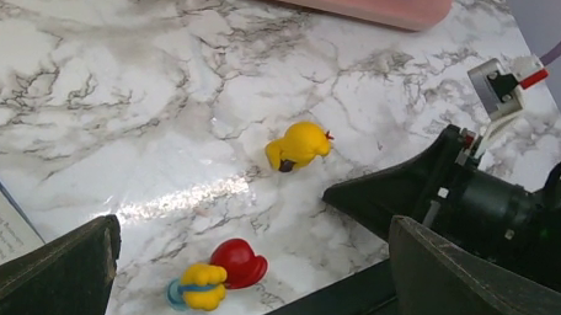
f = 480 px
### Could a parallel gripper set to 1.8 cm close around the toy seen at (303,142)?
1: Yes
2: No
2

### Give an estimate of the overall length of the toy seen at (303,142).
1: 2.8 cm
2: 10.8 cm
3: 5.5 cm
4: 1.4 cm
3

### How much distance separates the camera from the toy seen at (303,142)?
1: 97.2 cm
2: 61.5 cm
3: 153.8 cm
4: 38.9 cm
4

